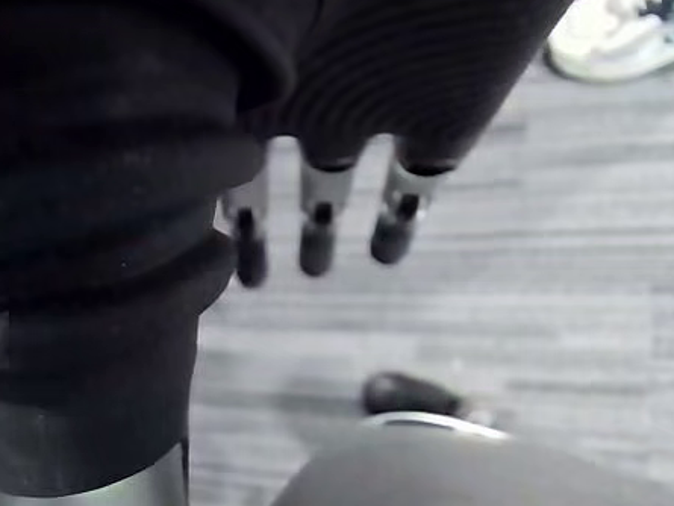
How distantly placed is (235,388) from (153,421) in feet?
1.694

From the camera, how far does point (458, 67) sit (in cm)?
7.3

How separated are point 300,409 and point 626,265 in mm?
384

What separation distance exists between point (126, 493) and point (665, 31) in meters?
0.624

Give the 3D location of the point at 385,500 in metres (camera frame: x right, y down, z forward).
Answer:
(0.012, 0.061, 0.107)

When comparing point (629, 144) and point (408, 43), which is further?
point (629, 144)

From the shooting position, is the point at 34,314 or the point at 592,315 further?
the point at 592,315

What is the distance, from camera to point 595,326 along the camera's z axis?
504mm

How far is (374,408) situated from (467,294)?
6.54 inches

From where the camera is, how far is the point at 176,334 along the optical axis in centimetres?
6.3

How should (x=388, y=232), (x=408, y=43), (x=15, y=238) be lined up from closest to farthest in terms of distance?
(x=15, y=238), (x=408, y=43), (x=388, y=232)

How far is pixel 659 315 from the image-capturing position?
49.6 centimetres

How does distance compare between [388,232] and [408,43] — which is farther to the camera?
[388,232]

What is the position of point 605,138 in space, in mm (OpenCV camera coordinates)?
(284, -119, 543)

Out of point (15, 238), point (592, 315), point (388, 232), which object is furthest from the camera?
point (592, 315)

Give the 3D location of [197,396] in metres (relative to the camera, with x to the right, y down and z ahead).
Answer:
(-0.179, 0.184, 0.557)

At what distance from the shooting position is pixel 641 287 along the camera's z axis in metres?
0.505

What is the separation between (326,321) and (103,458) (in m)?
0.491

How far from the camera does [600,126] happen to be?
547mm

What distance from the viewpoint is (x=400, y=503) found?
0.105m

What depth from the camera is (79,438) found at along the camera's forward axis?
2.37 inches

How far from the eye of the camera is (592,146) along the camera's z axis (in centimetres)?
54.4

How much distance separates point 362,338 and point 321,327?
0.167 ft
